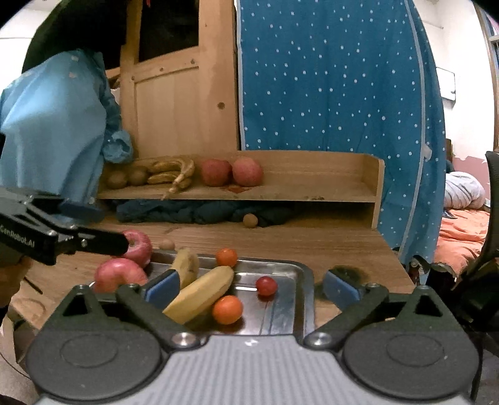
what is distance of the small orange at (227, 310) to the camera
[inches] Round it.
about 9 inches

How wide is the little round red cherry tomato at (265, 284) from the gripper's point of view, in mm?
about 25 millimetres

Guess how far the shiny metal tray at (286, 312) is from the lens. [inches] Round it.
about 9 inches

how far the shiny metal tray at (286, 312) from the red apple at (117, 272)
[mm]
about 196 millimetres

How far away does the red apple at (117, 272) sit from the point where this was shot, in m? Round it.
about 0.22 metres

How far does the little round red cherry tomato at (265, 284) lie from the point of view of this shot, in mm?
about 264 millimetres

